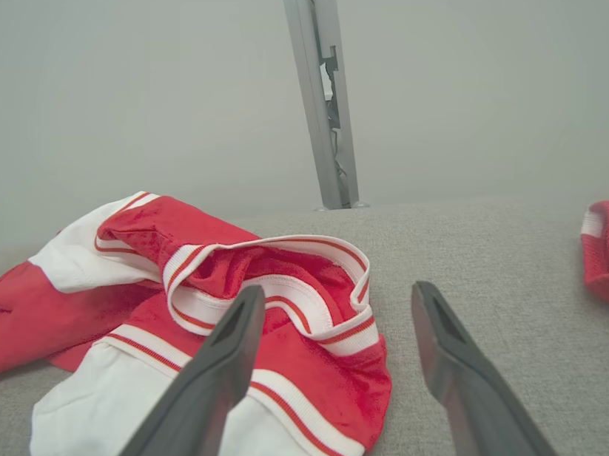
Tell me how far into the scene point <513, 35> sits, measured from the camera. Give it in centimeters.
~51 centimeters

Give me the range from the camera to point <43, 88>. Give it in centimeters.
~67 centimeters

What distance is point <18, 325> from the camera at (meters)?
~0.23 meters

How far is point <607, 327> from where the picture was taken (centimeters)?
~18 centimeters

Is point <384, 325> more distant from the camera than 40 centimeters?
nope

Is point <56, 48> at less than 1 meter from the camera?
yep

